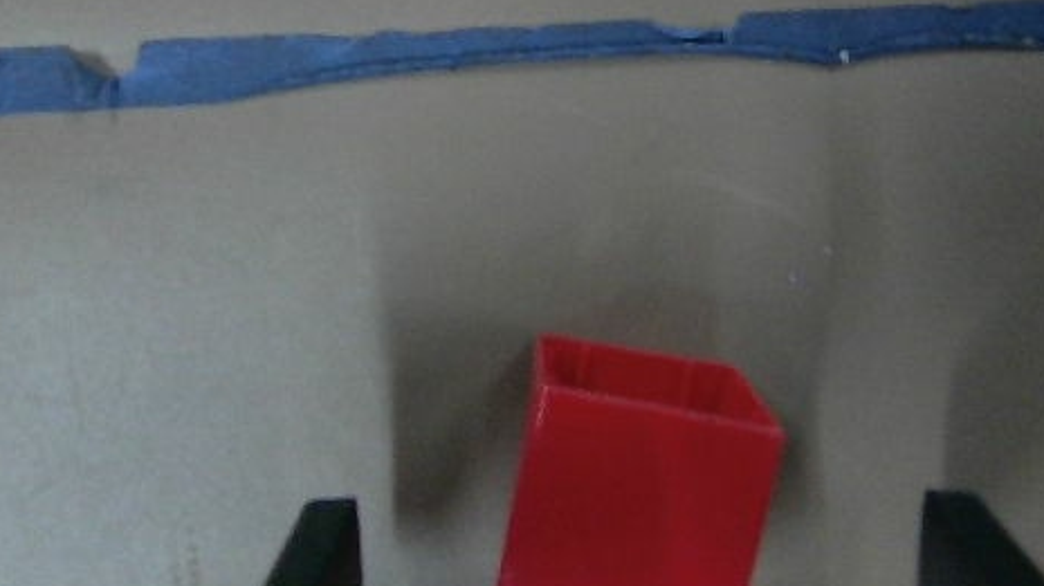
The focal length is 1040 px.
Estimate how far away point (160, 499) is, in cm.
16.0
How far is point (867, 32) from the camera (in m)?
0.159
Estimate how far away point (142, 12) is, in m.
0.157
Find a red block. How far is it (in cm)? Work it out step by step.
Location: (652, 450)
Endpoints: (512, 510), (755, 551)
Size in the image = √((755 - 512)² + (551 - 510)²) = 246 px
Actual size ≈ 3.1 cm
Depth = focal length × actual size / size in the image = 1040 × 3.1 / 246 = 13.1 cm
